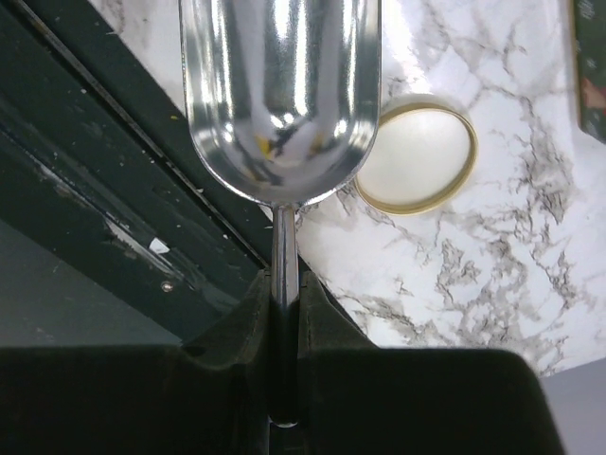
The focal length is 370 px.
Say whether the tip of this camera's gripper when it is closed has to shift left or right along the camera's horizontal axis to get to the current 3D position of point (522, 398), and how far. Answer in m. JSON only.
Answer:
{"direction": "right", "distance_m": 0.025}

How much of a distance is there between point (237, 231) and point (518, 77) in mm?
225

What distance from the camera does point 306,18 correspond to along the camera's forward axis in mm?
105

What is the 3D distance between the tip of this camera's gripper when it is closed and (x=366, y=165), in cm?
14.3

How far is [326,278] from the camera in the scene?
340 millimetres

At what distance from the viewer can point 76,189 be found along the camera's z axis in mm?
259

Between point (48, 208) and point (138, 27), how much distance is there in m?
0.149

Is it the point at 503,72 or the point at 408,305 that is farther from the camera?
the point at 408,305

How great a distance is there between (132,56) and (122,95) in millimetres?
25

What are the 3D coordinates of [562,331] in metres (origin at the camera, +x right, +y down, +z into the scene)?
(0.304, 0.120, 0.435)

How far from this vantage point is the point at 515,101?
24.5 centimetres

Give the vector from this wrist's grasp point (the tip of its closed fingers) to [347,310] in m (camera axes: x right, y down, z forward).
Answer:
(0.048, 0.062, 0.225)

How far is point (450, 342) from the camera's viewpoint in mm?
428

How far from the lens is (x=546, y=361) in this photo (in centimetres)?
47.8

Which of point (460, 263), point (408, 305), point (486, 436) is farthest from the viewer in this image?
point (408, 305)

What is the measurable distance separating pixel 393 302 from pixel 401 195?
13.2 cm

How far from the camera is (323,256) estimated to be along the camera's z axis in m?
0.323

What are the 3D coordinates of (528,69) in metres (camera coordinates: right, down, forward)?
(0.141, -0.101, 0.232)

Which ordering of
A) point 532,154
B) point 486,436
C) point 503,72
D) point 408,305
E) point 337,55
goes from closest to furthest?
point 486,436
point 337,55
point 503,72
point 532,154
point 408,305

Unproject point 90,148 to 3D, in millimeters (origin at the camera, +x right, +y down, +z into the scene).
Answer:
(-141, -53, 242)

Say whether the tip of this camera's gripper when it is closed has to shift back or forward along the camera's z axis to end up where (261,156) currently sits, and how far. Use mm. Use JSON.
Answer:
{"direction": "back", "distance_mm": 35}

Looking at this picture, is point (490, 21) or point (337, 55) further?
point (490, 21)

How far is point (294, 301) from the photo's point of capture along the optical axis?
106 mm

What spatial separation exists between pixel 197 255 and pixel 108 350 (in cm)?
28.5

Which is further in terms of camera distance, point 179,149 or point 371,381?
point 179,149

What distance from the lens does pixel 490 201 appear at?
0.298 meters

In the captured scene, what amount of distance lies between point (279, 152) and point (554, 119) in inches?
9.27
